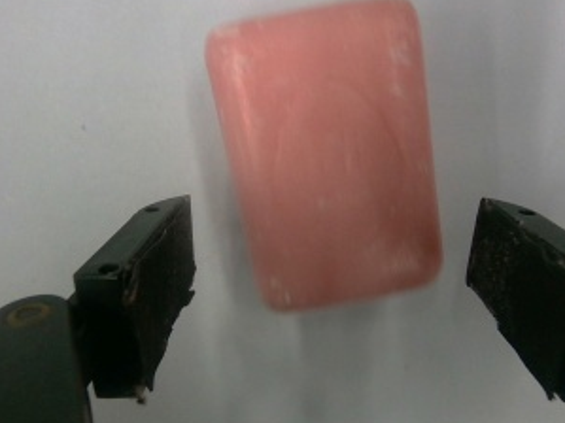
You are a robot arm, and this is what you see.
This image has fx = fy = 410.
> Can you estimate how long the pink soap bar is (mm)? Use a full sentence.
The longest visible dimension of the pink soap bar is 75 mm.
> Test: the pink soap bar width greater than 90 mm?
no
